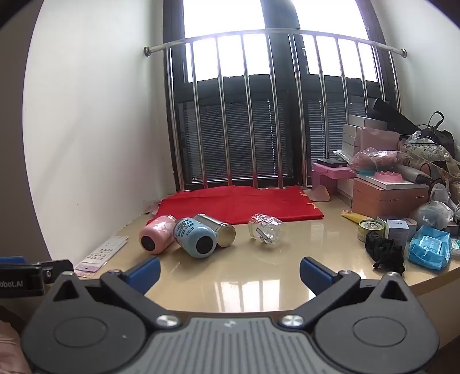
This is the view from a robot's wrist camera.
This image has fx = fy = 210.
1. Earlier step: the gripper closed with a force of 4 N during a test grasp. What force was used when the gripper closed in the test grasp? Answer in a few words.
A force of 4 N
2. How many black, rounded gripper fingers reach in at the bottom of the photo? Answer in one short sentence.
There are two black gripper fingers.
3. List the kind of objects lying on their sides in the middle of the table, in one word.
Cups
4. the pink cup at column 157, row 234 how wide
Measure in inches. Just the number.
3.3
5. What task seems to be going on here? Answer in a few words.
Picking up or arranging cups
